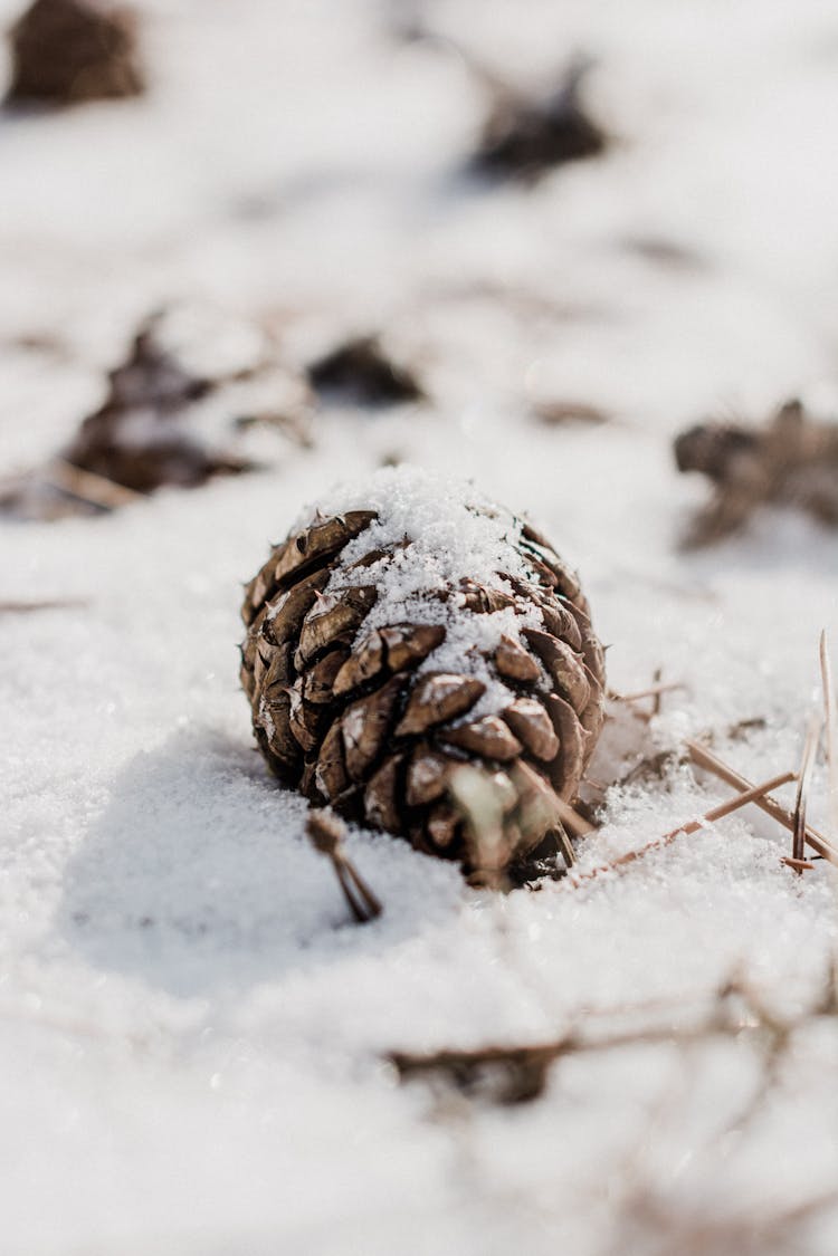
Q1. the depth at the small stick at (x=687, y=827)?
A1. It's roughly 199 mm from the lens.

Q2. the depth at the spot at (x=82, y=1008)?
A2. It's roughly 162 mm from the lens.

Q3. the depth at the dry twig at (x=342, y=864)?
A3. It's roughly 173 mm from the lens.

Q4. the depth at the pine cone at (x=426, y=670)?
A4. It's roughly 186 mm from the lens.

Q5. the depth at the dry grass stem at (x=535, y=1061)?
A5. It's roughly 155 mm from the lens.

Q6. the depth at the spot at (x=470, y=582)?
A6. It's roughly 195 mm from the lens.

Q7. What distance separates the spot at (x=741, y=1028) from the camera?
A7. 160 mm.

